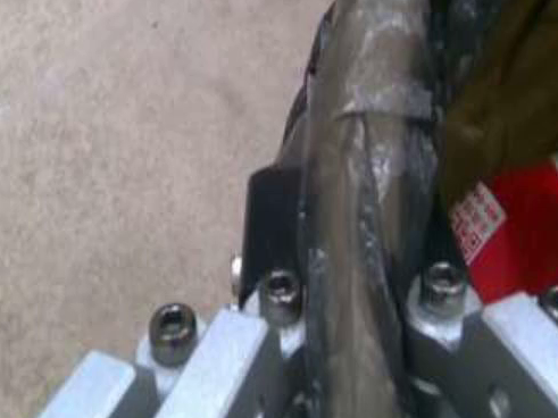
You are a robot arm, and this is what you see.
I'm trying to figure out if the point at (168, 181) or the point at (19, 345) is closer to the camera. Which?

Pretty sure it's the point at (19, 345).

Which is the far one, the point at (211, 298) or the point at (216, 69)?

The point at (216, 69) is further away.

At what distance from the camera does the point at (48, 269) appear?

About 54.5 centimetres.

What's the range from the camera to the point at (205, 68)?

The point at (205, 68) sits about 67.1 centimetres away.

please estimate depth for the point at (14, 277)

Roughly 54.4 centimetres.

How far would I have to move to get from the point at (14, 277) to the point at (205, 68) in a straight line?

That's roughly 27.4 centimetres.

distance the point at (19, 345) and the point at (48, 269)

Looks like 6.1 centimetres.

